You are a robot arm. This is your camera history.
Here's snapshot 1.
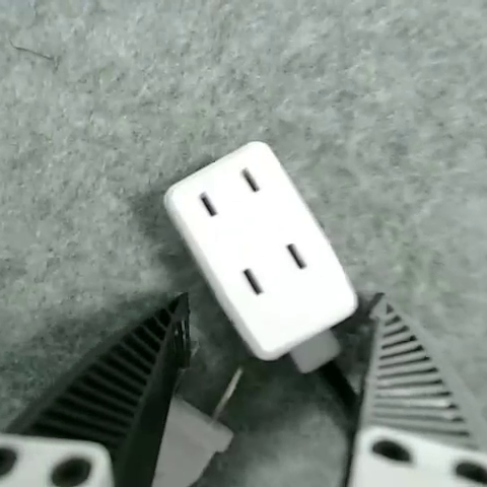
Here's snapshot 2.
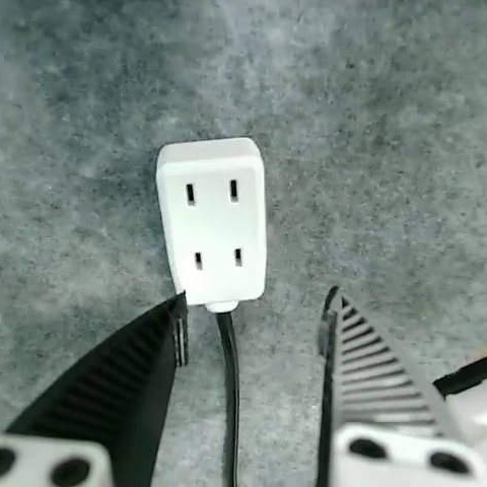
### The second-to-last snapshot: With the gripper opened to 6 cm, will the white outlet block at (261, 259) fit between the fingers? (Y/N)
Y

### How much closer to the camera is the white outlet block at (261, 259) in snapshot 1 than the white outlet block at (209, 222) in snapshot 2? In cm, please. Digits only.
2.6

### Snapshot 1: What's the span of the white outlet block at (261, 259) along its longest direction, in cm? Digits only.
5.8

